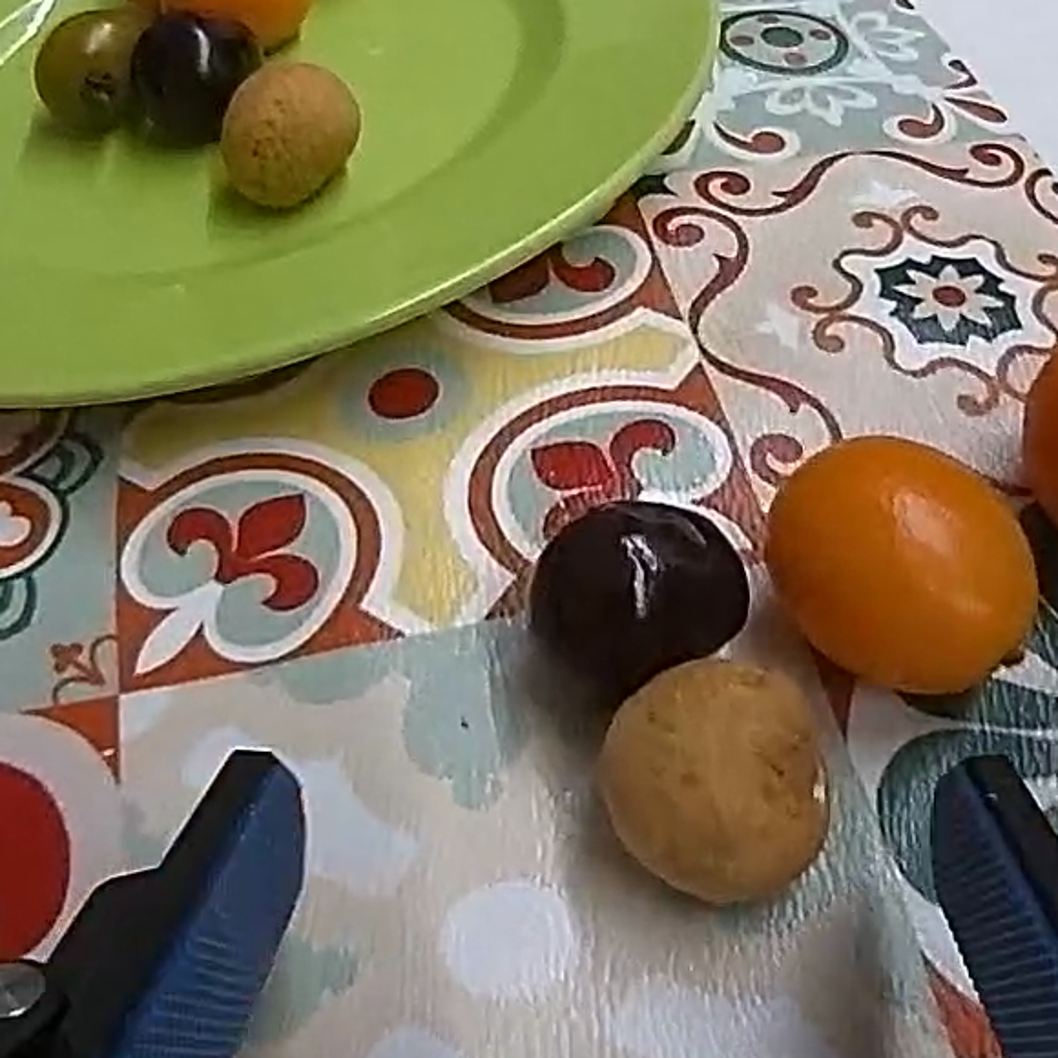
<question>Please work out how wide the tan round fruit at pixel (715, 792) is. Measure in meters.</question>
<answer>0.025 meters or so.</answer>
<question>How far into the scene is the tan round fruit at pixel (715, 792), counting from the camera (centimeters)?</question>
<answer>I'd say 12.0 centimeters.</answer>
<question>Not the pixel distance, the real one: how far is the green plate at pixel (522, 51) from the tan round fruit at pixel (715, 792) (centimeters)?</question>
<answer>Just about 17.6 centimeters.</answer>
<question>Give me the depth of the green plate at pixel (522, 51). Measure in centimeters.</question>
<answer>23.5 centimeters, roughly.</answer>
